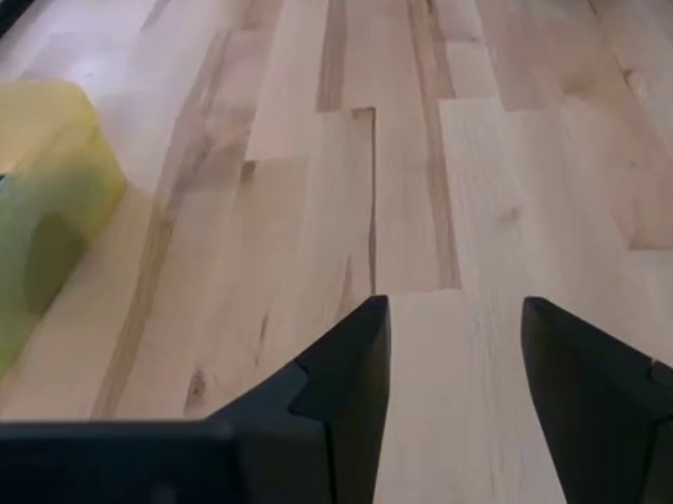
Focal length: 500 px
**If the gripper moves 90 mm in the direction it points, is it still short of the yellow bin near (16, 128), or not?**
Yes

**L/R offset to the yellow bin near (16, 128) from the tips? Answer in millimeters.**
257 left

